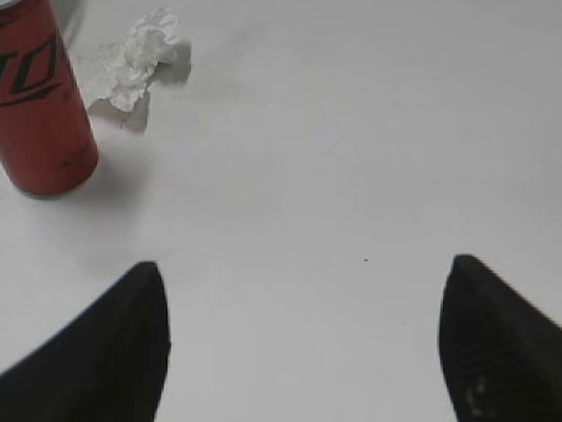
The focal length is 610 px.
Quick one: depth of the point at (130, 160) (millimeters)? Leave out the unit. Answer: 409
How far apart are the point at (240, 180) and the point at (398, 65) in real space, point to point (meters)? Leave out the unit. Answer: 0.171
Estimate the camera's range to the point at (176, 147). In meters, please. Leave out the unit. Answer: 0.417
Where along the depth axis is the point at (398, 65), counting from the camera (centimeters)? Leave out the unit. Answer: 47.6
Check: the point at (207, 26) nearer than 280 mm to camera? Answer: No.
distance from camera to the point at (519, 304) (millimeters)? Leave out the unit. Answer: 97
